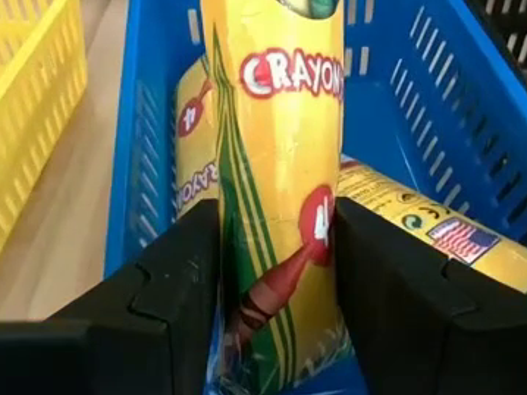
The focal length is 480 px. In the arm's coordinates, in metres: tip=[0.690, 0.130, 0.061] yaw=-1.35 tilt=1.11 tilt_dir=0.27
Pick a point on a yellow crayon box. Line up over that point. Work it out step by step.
Yellow crayon box: pixel (270, 103)
Where the gripper would land: (285, 223)
Gap right in the picture ≈ -0.001 m
Gap up in the picture ≈ 0.000 m
Picture right, in the arm's axes = (cos(yaw), sin(yaw)) = (cos(-1.35), sin(-1.35)) = (0.219, -0.976)
Picture up, in the arm's axes = (-sin(yaw), cos(yaw)) = (0.976, 0.219)
Move = gap right * picture right + gap up * picture up = -0.001 * (0.219, -0.976) + 0.000 * (0.976, 0.219) = (0.000, 0.001) m
Goal = tip + move = (0.690, 0.130) + (0.000, 0.001) = (0.690, 0.131) m
Distance to move = sqrt(0.000^2 + 0.001^2) = 0.001 m
Lined up already (within 0.02 m)? 0.001 < 0.02, so yes
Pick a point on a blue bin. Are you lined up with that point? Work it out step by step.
Blue bin: pixel (138, 132)
Where the gripper would land: (285, 223)
Gap right in the picture ≈ -0.039 m
Gap up in the picture ≈ 0.034 m
Picture right, in the arm's axes = (cos(yaw), sin(yaw)) = (cos(-1.35), sin(-1.35)) = (0.219, -0.976)
Picture up, in the arm's axes = (-sin(yaw), cos(yaw)) = (0.976, 0.219)
Move = gap right * picture right + gap up * picture up = -0.039 * (0.219, -0.976) + 0.034 * (0.976, 0.219) = (0.025, 0.046) m
Goal = tip + move = (0.690, 0.130) + (0.025, 0.046) = (0.715, 0.176) m
Distance to move = sqrt(0.025^2 + 0.046^2) = 0.052 m
Lined up (within 0.02 m)? 0.052 >= 0.02, so no
